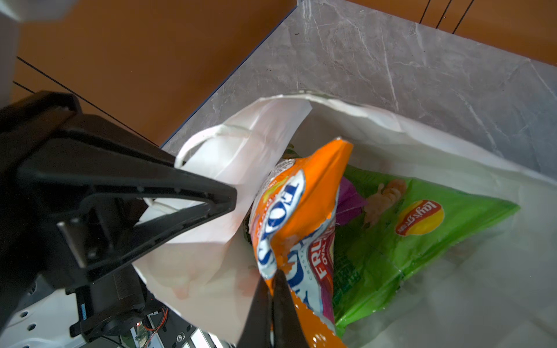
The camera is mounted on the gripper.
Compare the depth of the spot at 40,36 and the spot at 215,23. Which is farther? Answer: The spot at 215,23
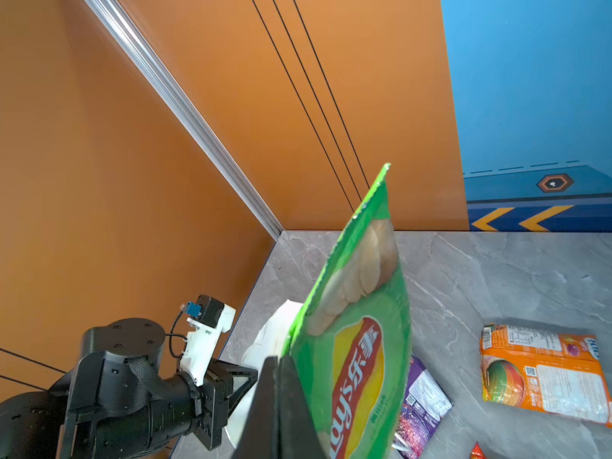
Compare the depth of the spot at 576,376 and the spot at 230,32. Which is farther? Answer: The spot at 230,32
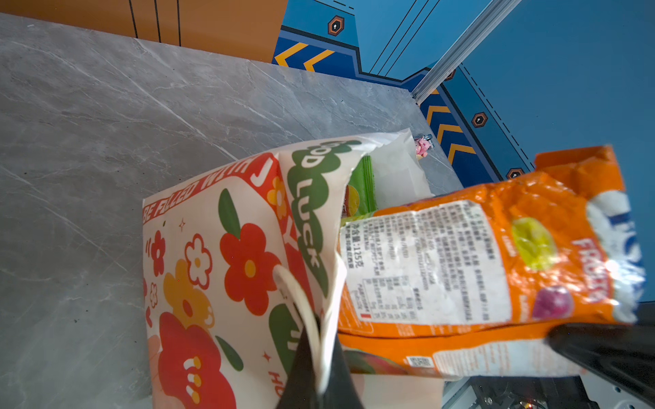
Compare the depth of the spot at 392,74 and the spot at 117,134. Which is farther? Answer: The spot at 392,74
